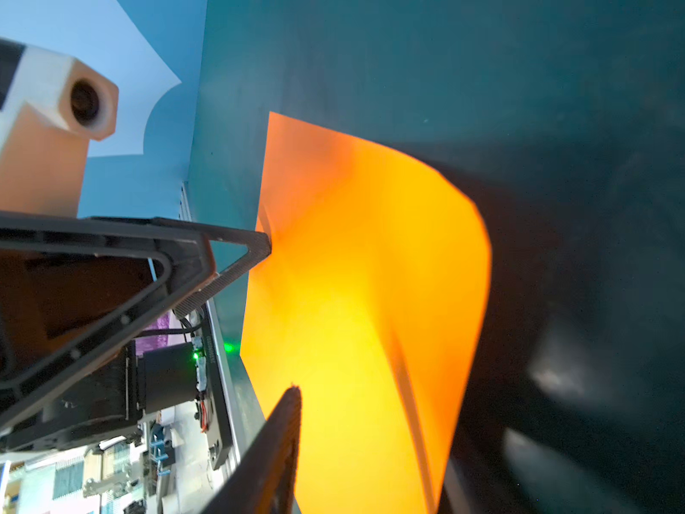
Check whether the distance from the camera to the surface at (354, 469) exceeds 300 mm.
Answer:
no
please estimate depth for the surface at (81, 163)
No need to be exact.
Answer:
about 152 mm
distance from camera to the surface at (299, 231)? No need to be exact.
Answer:
about 158 mm
If I'm looking through this camera, how far away is the surface at (507, 441)? No need to be exact.
Answer:
about 78 mm
Determine the distance from the surface at (81, 163) to the surface at (354, 469). No need to be exact.
Answer:
about 194 mm
Would you say the surface at (258, 255) sits under 400 mm away from the camera?
Answer:
yes
Estimate the camera's range to the surface at (18, 103). No need to be exact.
Answer:
about 117 mm
What distance is the surface at (477, 130) from the camera at? No need to be exact.
Answer:
about 76 mm
